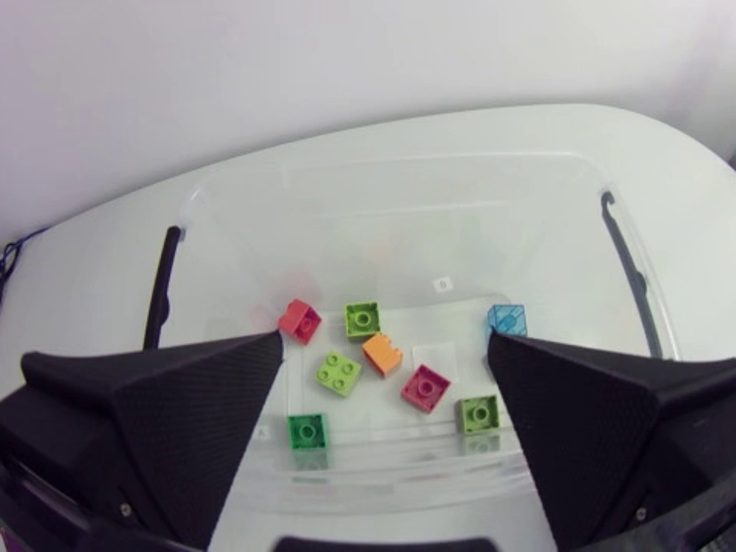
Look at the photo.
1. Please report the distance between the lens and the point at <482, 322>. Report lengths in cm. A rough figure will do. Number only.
33
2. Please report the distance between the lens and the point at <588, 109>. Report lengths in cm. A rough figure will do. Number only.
47
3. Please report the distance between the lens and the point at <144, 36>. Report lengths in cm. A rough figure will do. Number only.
27
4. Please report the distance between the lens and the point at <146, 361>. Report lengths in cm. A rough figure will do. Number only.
6
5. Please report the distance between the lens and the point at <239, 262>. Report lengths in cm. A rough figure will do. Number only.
26
